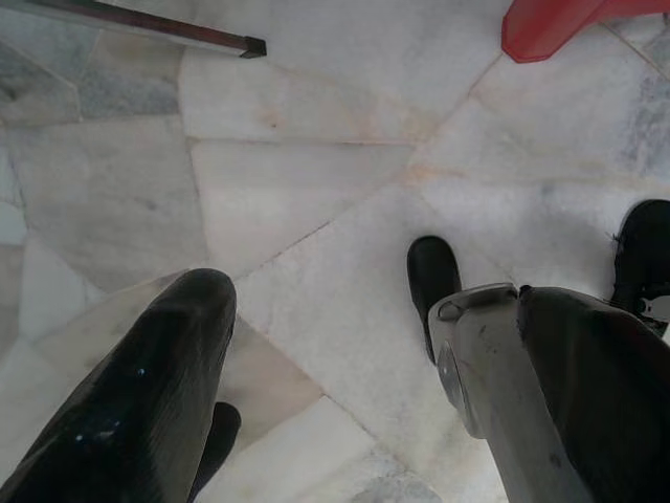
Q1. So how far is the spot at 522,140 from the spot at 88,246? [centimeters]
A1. Best guess: 68.8 centimeters.

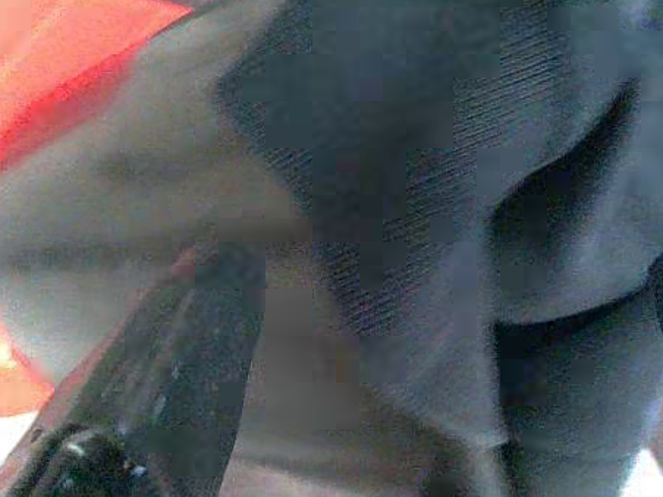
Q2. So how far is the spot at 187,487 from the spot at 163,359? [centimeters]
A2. Best guess: 1.7 centimeters.

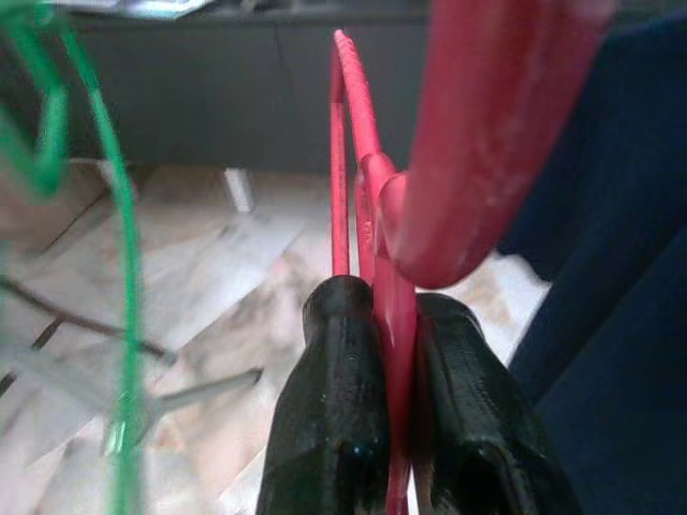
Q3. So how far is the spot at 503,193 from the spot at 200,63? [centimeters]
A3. Best guess: 91.4 centimeters.

